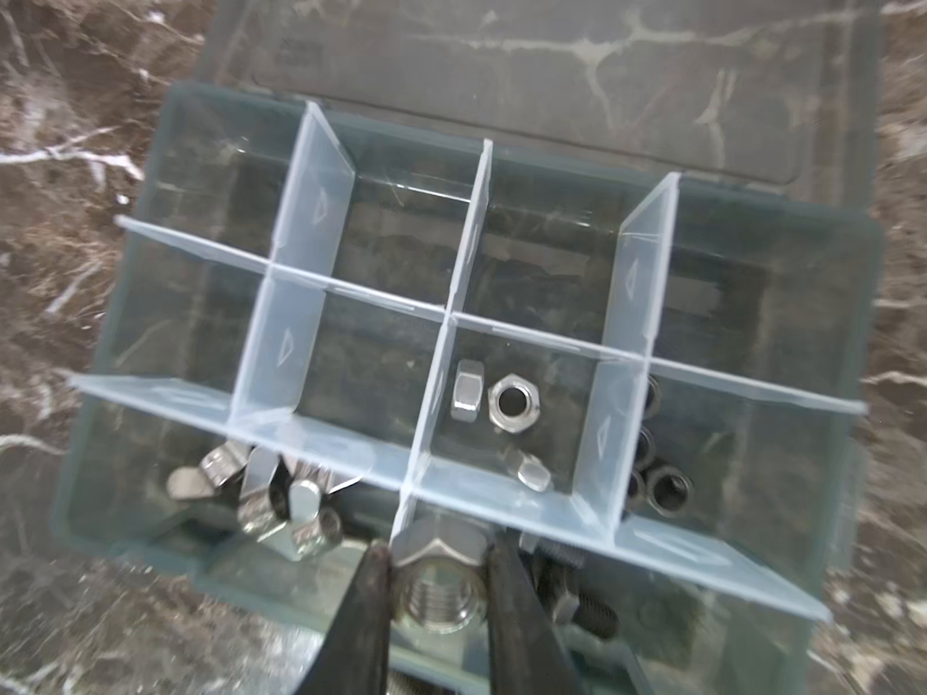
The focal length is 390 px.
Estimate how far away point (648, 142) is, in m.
0.199
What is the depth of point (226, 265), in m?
0.217
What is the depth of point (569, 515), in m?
0.157
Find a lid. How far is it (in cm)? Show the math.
Pixel: (681, 83)
Edge pixels: (292, 93), (822, 93)
Apparent size = 822 - 292 = 530 px
Real size ≈ 27.4 cm
Distance = focal length · real size / apparent size = 390 · 27.4 / 530 = 20.2 cm
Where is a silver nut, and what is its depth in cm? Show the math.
Pixel: (515, 397)
Edge pixels: (502, 428), (525, 379)
Apparent size = √((525 - 502)² + (428 - 379)²) = 54 px
Real size ≈ 2.4 cm
Distance = focal length · real size / apparent size = 390 · 2.4 / 54 = 17.3 cm
